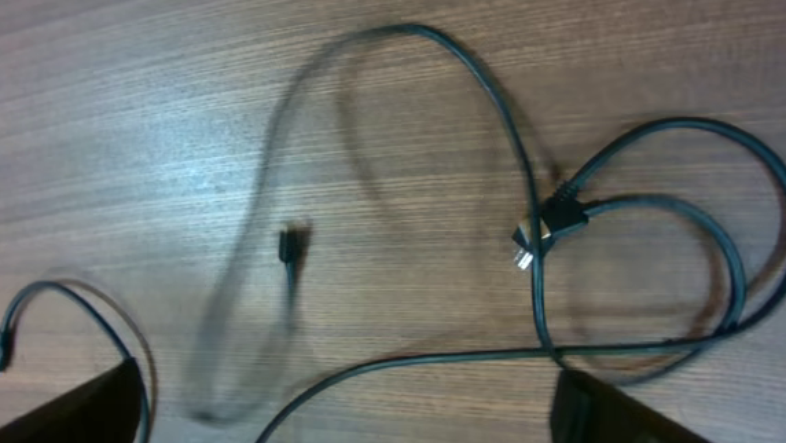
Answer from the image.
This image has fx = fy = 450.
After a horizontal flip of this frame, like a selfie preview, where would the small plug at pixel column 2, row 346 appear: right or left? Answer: Right
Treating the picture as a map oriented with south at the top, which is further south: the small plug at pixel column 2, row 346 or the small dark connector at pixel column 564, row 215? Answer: The small dark connector
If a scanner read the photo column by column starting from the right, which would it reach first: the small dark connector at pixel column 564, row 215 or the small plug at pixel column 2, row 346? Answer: The small dark connector
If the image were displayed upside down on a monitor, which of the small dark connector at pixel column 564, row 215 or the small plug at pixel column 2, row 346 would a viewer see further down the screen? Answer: The small dark connector
